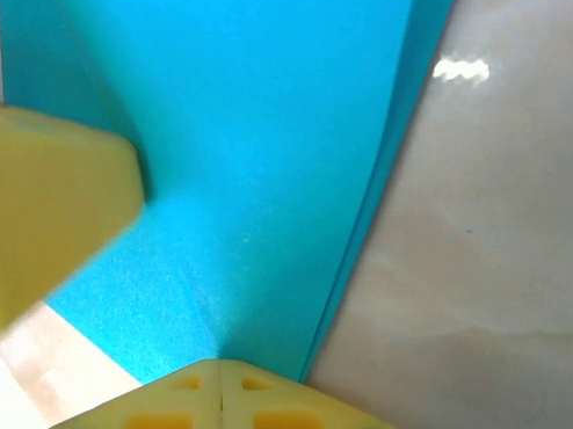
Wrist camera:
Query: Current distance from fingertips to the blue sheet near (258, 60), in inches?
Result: roughly 2.5 inches
